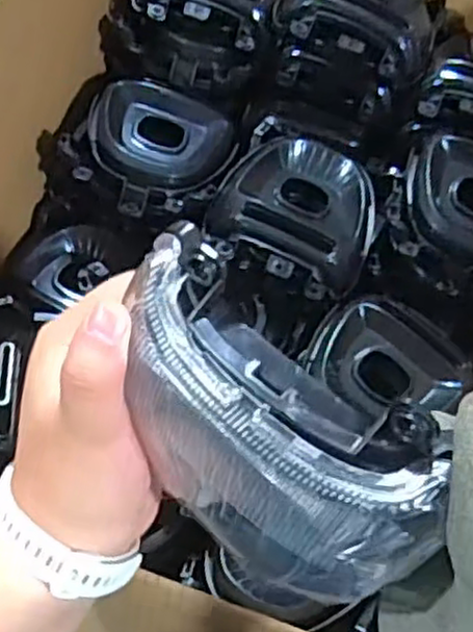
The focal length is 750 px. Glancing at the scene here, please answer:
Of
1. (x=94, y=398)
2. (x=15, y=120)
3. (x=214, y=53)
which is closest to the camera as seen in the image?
(x=94, y=398)

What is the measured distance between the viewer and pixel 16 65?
1.910ft

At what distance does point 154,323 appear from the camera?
240 mm

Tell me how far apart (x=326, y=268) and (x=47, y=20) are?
0.297 m

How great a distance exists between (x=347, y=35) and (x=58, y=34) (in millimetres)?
238

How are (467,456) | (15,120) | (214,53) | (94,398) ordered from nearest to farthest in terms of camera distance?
(467,456) < (94,398) < (15,120) < (214,53)

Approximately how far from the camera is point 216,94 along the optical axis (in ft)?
2.269

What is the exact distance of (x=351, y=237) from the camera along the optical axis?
62.1cm

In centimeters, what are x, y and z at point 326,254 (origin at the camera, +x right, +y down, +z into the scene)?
(7.1, -4.8, 61.1)

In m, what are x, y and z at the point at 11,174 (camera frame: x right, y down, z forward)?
(-0.186, -0.116, 0.628)

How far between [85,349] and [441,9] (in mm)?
587

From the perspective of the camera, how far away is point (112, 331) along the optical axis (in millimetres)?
237

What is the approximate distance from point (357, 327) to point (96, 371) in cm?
39.3

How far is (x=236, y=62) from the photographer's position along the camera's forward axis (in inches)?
26.72

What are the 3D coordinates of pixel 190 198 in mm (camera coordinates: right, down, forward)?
(-38, -96, 629)

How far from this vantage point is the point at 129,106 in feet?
2.161

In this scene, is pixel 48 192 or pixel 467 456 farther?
pixel 48 192

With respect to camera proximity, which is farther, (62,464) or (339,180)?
(339,180)

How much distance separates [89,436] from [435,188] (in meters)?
0.454

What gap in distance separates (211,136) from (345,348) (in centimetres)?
21.6

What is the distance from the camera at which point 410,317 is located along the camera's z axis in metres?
0.615

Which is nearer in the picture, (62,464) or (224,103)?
(62,464)

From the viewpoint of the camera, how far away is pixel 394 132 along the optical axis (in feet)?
2.301
